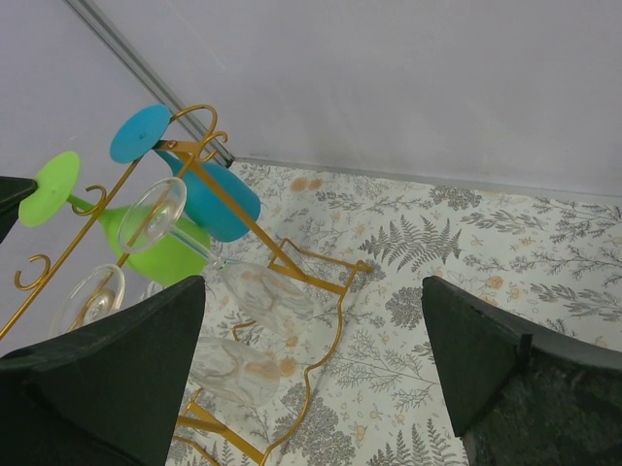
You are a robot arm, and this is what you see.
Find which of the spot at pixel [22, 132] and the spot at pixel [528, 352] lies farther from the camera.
The spot at pixel [22, 132].
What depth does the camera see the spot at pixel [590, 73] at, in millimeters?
370 millimeters.
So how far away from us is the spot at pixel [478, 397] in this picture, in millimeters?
98 millimeters.
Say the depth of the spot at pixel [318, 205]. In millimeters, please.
710 millimeters.
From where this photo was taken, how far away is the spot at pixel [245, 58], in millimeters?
599 millimeters.
